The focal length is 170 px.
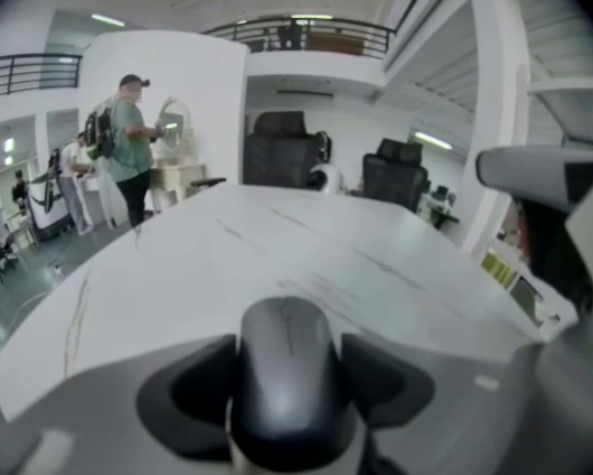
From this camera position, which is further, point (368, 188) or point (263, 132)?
point (368, 188)

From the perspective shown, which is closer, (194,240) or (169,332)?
(169,332)

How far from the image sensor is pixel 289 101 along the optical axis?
10.691 ft

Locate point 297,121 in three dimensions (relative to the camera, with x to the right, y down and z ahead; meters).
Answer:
(0.010, -0.690, 0.910)

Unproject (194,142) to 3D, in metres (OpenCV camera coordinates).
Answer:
(-1.125, -1.088, 1.597)

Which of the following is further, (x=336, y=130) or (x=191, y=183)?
(x=336, y=130)

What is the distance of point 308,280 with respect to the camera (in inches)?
6.82

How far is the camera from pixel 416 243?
0.970 ft

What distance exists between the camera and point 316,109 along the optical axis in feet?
10.734

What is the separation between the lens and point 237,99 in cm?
135.3

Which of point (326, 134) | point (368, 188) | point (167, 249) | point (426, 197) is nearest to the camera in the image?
point (167, 249)

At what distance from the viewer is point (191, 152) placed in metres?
1.613

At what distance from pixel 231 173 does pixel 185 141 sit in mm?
680

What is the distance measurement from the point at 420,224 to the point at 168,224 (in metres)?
0.595

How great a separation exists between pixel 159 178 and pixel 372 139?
4010 mm

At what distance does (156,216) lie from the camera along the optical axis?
28.6 centimetres

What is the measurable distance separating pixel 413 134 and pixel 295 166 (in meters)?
4.437

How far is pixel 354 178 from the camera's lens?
150.32 inches

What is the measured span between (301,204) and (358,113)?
4073 millimetres

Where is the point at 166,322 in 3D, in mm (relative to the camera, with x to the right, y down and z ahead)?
(-108, 68, 107)

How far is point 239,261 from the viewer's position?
0.627 ft

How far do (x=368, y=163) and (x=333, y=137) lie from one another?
2908 mm

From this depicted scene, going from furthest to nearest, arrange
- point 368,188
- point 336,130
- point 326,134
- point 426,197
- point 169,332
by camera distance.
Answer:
point 426,197 → point 336,130 → point 326,134 → point 368,188 → point 169,332
